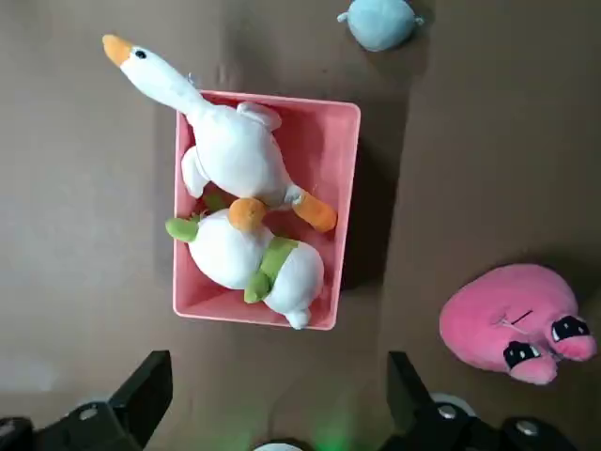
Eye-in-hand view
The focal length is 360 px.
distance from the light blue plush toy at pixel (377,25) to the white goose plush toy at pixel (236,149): 25cm
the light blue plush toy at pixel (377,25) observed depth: 49cm
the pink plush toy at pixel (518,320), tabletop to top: 19cm
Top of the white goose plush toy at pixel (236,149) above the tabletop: 16cm
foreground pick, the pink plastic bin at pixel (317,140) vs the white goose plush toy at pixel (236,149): the white goose plush toy
